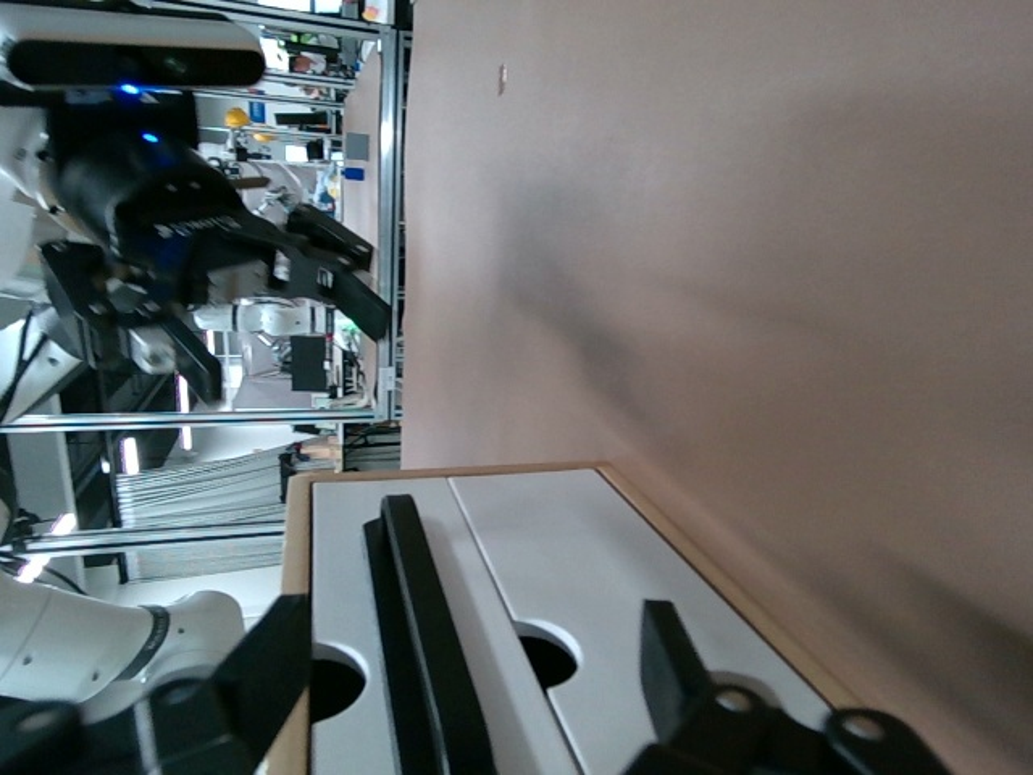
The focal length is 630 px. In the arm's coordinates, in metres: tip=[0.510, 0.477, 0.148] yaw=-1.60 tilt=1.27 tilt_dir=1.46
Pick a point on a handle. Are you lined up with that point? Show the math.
Handle: at (420, 646)
Where the gripper would land, going straight down: (905, 557)
Offset right in the image: about -0.044 m
Offset up in the image: about -0.025 m
Image right, in the arm's axes = (cos(yaw), sin(yaw)) = (cos(-1.60), sin(-1.60)) = (-0.029, -1.000)
Image up, in the arm's axes = (-sin(yaw), cos(yaw)) = (1.000, -0.029)
Move = offset right * image right + offset up * image up = -0.044 * (-0.029, -1.000) + (-0.025) * (1.000, -0.029) = (-0.024, 0.045) m
New position = tip + move = (0.510, 0.477) + (-0.024, 0.045) = (0.486, 0.522) m
Distance to move = sqrt((-0.024)^2 + 0.045^2) = 0.051 m
Lined up (within 0.02 m)? 0.051 >= 0.02, so no
